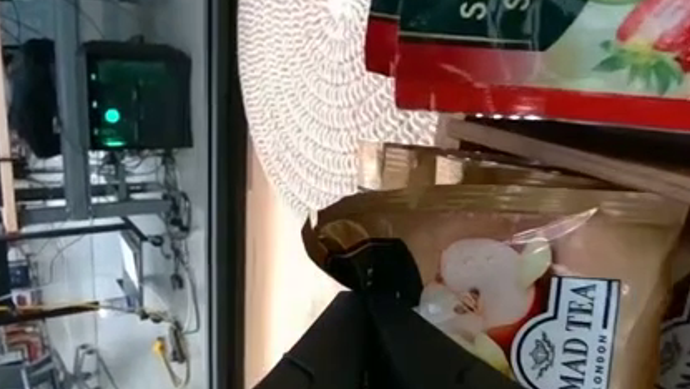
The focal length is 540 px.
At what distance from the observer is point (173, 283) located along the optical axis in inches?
91.98

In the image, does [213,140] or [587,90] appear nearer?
[587,90]

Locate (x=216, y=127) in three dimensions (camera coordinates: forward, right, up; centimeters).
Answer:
(31.1, -7.4, 3.9)

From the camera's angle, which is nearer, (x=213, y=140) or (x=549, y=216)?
(x=549, y=216)

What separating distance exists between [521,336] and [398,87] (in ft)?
0.169

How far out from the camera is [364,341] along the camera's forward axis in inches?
3.30

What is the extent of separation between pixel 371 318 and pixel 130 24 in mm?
2596

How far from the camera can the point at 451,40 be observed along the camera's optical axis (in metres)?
0.092

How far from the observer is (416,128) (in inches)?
7.61

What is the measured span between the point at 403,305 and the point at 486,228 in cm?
2.1

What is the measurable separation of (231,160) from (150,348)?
2550mm

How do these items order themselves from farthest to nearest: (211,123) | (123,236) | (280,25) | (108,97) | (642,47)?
(123,236) → (108,97) → (211,123) → (280,25) → (642,47)

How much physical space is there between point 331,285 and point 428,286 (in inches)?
6.14

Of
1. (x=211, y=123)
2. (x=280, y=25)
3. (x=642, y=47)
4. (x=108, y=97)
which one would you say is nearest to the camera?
(x=642, y=47)

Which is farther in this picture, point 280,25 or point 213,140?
point 213,140

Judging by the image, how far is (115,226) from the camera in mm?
2477

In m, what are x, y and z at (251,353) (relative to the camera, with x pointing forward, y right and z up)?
(0.338, -0.060, -0.102)

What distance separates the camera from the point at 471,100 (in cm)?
9.3

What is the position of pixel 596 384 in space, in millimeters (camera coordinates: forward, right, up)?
(99, 46, -35)

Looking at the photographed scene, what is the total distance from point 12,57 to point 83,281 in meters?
1.236

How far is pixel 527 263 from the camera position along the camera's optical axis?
0.100 metres

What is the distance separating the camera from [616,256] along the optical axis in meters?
0.096

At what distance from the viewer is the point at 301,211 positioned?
25.8 centimetres
